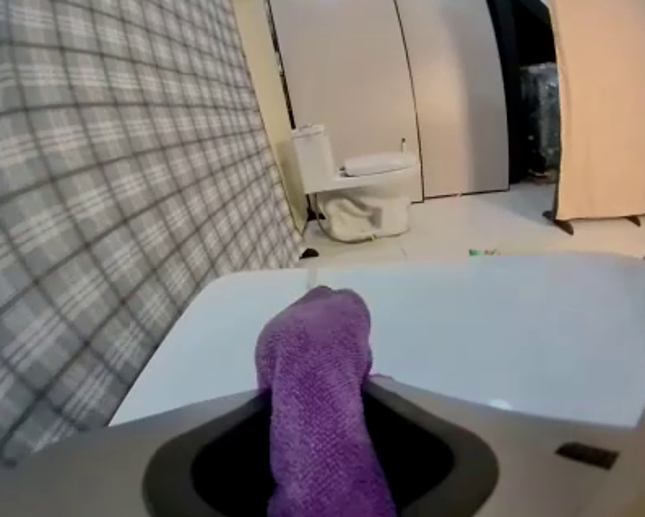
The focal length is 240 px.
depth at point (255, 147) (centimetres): 84.2
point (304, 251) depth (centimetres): 131.5
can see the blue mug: No
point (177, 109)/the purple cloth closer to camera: purple cloth
